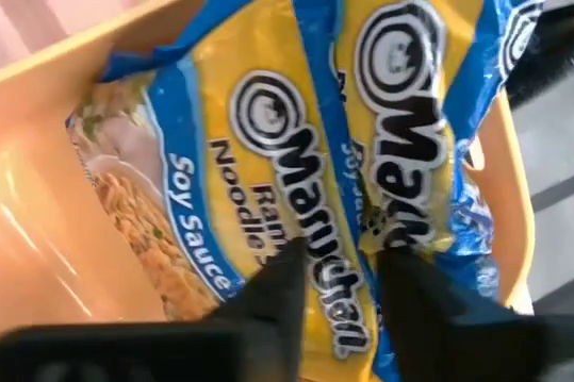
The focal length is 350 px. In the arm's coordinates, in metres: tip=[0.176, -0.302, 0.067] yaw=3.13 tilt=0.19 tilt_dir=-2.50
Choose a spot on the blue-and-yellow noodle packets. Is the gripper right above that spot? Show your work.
Blue-and-yellow noodle packets: pixel (284, 139)
Where the gripper would land: (345, 251)
Offset right in the picture ≈ -0.018 m
Offset up in the picture ≈ 0.036 m
Picture right, in the arm's axes = (cos(yaw), sin(yaw)) = (cos(3.13), sin(3.13)) = (-1.000, 0.012)
Picture up, in the arm's axes = (-sin(yaw), cos(yaw)) = (-0.012, -1.000)
Move = offset right · picture right + offset up · picture up = -0.018 · (-1.000, 0.012) + 0.036 · (-0.012, -1.000) = (0.018, -0.036) m
Target = tip + move = (0.176, -0.302) + (0.018, -0.036) = (0.194, -0.338) m
Length of the move = √(0.018² + (-0.036)²) = 0.040 m
Lined up (within 0.02 m)? 0.040 ≥ 0.02, so no
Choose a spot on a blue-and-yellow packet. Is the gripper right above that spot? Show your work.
Blue-and-yellow packet: pixel (347, 228)
Where the gripper would land: (345, 251)
Offset right in the picture ≈ -0.001 m
Offset up in the picture ≈ 0.011 m
Picture right, in the arm's axes = (cos(yaw), sin(yaw)) = (cos(3.13), sin(3.13)) = (-1.000, 0.012)
Picture up, in the arm's axes = (-sin(yaw), cos(yaw)) = (-0.012, -1.000)
Move = offset right · picture right + offset up · picture up = -0.001 · (-1.000, 0.012) + 0.011 · (-0.012, -1.000) = (0.001, -0.011) m
Target = tip + move = (0.176, -0.302) + (0.001, -0.011) = (0.177, -0.313) m
Length of the move = √(0.001² + (-0.011)²) = 0.011 m
Lined up (within 0.02 m)? 0.011 < 0.02, so yes
